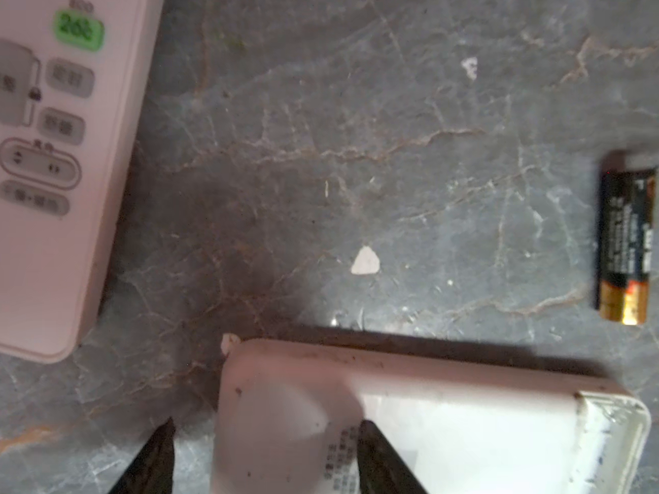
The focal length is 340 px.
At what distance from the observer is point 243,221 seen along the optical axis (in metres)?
0.10

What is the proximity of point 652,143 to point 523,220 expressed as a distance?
0.142ft

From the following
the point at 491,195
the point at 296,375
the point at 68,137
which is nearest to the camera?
the point at 68,137

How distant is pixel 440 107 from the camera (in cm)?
10.7

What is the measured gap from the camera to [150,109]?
0.09 metres

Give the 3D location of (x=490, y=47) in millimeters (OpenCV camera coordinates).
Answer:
(44, -53, 107)

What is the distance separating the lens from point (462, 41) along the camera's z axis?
0.344 ft

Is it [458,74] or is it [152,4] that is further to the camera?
[458,74]

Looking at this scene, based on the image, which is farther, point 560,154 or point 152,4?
point 560,154

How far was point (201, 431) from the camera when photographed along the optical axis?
0.347 feet

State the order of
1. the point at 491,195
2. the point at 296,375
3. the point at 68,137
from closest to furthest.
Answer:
the point at 68,137 < the point at 296,375 < the point at 491,195

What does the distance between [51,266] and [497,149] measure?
12.7 cm

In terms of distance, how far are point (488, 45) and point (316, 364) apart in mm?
97

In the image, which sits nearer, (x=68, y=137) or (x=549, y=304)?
(x=68, y=137)

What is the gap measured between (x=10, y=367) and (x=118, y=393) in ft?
0.11

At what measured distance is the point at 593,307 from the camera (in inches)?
5.09

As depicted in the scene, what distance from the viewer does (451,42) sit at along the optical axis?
0.342ft

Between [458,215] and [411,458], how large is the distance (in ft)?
0.22

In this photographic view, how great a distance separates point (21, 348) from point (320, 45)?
0.11m

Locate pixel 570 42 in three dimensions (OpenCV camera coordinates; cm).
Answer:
(6.7, -5.5, 11.2)

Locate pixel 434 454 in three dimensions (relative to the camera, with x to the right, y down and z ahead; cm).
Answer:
(2.9, 5.6, 10.6)

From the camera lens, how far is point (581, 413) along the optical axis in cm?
11.3

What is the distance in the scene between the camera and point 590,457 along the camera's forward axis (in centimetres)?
13.5
